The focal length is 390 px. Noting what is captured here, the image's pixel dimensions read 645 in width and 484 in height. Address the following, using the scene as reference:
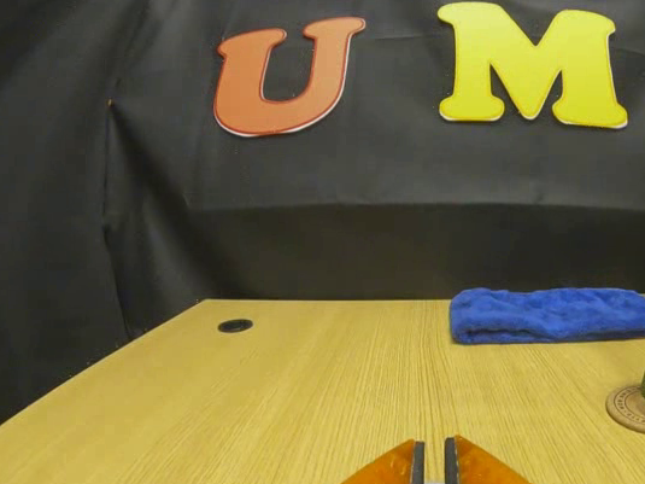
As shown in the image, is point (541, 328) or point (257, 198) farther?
point (257, 198)

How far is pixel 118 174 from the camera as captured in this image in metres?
0.72

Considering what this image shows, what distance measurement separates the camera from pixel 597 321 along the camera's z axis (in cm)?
35.3

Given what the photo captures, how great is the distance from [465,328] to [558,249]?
0.24 meters

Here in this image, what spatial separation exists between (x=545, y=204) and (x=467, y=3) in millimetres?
460

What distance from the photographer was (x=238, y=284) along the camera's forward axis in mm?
672

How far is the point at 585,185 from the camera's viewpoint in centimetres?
48.5

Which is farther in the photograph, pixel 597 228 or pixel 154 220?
pixel 154 220

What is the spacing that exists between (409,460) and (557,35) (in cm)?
73.7

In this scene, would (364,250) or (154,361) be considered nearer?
(154,361)

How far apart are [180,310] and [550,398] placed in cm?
66.3

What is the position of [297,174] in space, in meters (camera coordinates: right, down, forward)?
(-0.045, -0.124, 0.621)

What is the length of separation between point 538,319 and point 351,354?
0.22 meters

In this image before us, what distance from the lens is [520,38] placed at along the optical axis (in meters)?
0.52

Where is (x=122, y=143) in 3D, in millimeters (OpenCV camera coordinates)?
(-438, -242, 717)

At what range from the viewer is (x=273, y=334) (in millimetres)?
484

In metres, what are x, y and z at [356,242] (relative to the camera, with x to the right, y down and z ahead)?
(0.052, 0.000, 0.595)

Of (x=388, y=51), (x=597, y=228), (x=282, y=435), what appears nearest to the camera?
(x=282, y=435)

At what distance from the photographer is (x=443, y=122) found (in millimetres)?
560

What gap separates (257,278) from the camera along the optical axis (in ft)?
2.15

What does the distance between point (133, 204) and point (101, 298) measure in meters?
0.22

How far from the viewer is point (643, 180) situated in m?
0.45

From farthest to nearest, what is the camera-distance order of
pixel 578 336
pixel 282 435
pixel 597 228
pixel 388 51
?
pixel 388 51, pixel 597 228, pixel 578 336, pixel 282 435
